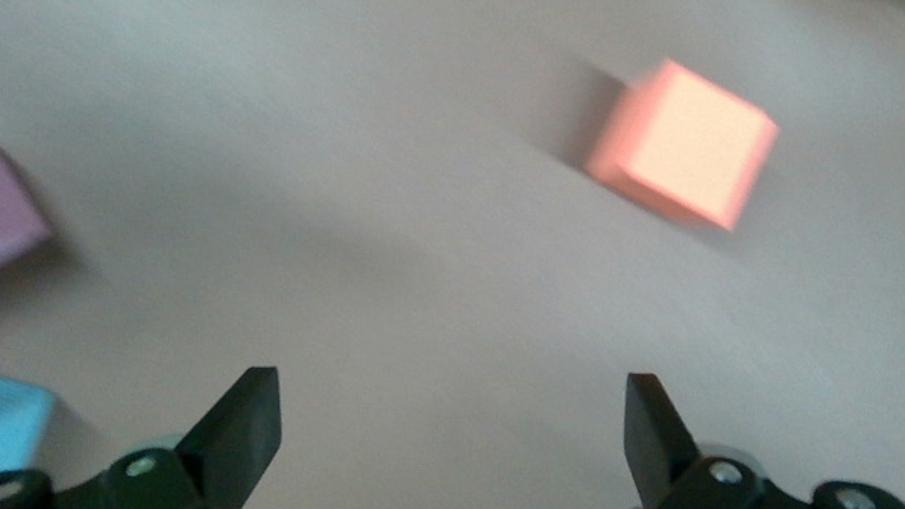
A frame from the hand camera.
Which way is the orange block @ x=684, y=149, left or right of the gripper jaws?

Right

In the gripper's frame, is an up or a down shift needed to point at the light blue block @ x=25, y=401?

Down

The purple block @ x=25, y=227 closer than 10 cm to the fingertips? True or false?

False

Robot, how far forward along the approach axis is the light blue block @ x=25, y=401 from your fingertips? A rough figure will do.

Approx. 13 cm

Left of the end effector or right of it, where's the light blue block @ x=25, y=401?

Left

